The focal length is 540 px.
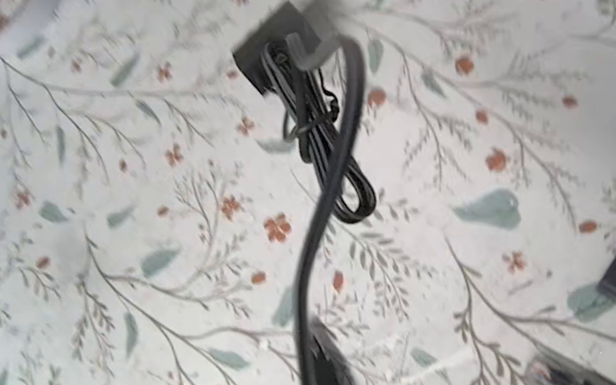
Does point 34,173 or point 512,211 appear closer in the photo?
point 512,211

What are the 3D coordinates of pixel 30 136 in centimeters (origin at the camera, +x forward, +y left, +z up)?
(42.2, 21.6, 4.3)

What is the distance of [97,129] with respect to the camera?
39.7 cm

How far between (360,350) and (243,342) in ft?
0.228

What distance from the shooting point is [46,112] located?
421mm

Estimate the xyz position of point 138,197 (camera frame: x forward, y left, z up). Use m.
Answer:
(0.370, 0.115, -0.001)

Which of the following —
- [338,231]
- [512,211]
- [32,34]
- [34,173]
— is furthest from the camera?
[32,34]

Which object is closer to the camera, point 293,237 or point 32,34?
point 293,237

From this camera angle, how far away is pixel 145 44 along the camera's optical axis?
0.399m

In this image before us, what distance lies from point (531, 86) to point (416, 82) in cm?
6.3

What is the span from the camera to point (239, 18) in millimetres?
372

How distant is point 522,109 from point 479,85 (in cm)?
2.7

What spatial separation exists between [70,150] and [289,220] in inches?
7.38

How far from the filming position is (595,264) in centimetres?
26.0

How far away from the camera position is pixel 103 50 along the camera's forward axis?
1.356ft

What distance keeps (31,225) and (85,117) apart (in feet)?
0.270

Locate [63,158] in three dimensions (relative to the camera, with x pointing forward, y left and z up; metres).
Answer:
(0.403, 0.181, 0.026)

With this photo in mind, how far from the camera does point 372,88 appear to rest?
0.322 metres

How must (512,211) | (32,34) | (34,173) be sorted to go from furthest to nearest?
(32,34) → (34,173) → (512,211)

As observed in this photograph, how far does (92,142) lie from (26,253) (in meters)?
0.086

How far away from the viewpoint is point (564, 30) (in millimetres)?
287

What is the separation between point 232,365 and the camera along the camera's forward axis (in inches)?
12.54

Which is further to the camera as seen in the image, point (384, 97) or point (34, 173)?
point (34, 173)
